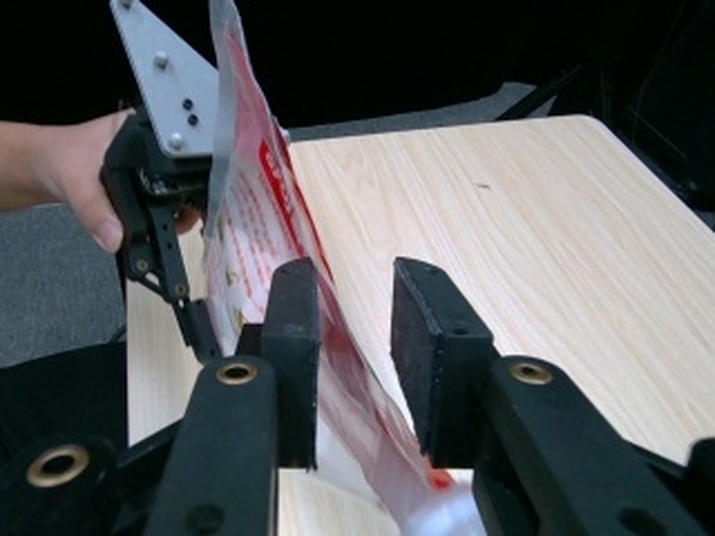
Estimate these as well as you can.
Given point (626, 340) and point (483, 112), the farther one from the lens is point (483, 112).
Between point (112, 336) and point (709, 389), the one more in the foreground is point (709, 389).
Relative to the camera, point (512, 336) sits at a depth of 43 cm.
